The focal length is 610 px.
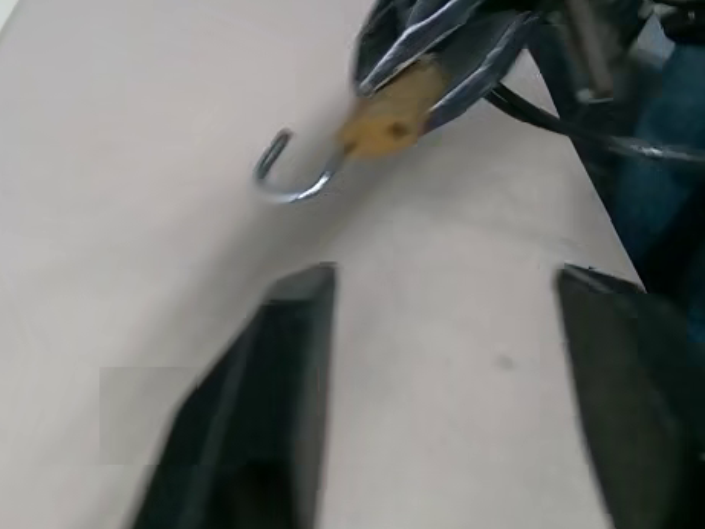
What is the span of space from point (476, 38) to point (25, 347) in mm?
194

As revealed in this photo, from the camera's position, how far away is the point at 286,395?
0.068 metres

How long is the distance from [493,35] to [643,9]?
0.208 ft

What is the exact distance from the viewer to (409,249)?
1.024 ft

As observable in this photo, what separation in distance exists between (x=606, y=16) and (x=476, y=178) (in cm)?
20.0

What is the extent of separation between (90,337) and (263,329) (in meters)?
0.188

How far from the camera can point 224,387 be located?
70mm

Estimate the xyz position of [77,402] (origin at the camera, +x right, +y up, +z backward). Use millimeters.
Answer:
(-98, -49, -222)

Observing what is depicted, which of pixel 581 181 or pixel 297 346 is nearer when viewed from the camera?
pixel 297 346

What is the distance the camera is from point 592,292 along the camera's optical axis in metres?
0.089

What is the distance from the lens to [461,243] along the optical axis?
325 millimetres

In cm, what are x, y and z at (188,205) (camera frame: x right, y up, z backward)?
(-7.8, 2.9, -29.6)

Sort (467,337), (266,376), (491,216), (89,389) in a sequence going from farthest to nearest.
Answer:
(491,216)
(467,337)
(89,389)
(266,376)

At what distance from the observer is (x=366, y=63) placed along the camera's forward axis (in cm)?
13.6

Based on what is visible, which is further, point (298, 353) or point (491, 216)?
point (491, 216)

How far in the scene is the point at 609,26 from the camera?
17.2 cm

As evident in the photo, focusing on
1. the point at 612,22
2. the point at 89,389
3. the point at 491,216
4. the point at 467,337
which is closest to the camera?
the point at 612,22

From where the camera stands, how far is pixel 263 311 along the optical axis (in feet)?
0.258

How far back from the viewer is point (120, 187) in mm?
294

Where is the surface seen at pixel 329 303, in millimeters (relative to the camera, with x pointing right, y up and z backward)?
(-3, -6, -90)

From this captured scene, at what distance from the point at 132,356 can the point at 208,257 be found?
0.196 feet

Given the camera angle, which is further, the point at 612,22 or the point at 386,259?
the point at 386,259

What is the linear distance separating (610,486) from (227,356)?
5.4cm
